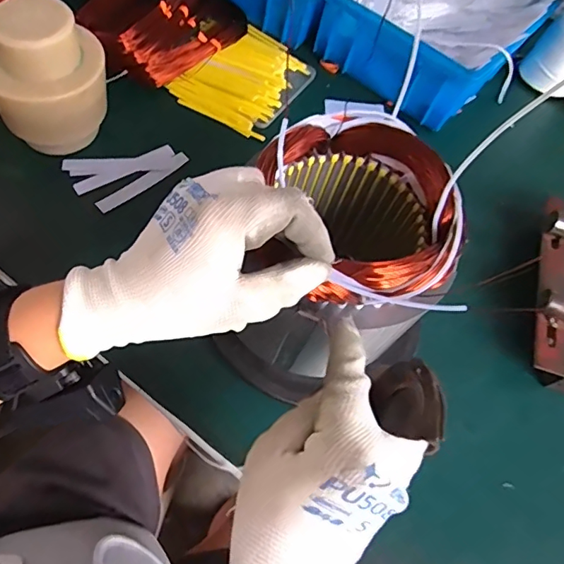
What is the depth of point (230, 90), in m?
0.573
